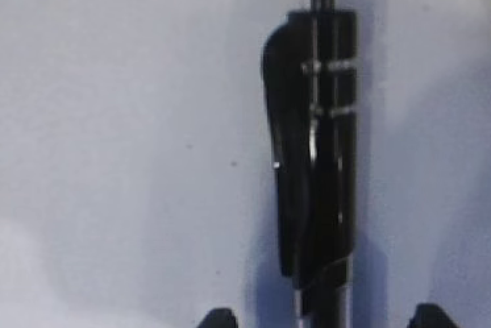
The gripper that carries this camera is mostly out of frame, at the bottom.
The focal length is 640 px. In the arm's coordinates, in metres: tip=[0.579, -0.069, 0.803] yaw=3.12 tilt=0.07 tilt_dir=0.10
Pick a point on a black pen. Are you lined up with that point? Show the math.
Black pen: pixel (320, 215)
Going straight down, the gripper lands at: (317, 325)
Gap right in the image ~ 0.001 m
Gap up in the image ~ 0.023 m
Image right, in the arm's axes = (cos(yaw), sin(yaw)) = (cos(3.12), sin(3.12)) = (-1.000, 0.022)
Image up, in the arm's axes = (-sin(yaw), cos(yaw)) = (-0.022, -1.000)
Move = gap right * image right + gap up * image up = 0.001 * (-1.000, 0.022) + 0.023 * (-0.022, -1.000) = (-0.002, -0.023) m
Target = tip + move = (0.579, -0.069) + (-0.002, -0.023) = (0.577, -0.092) m
Distance to move = sqrt((-0.002)**2 + (-0.023)**2) = 0.023 m
Lined up (within 0.02 m)? 0.023 >= 0.02, so no
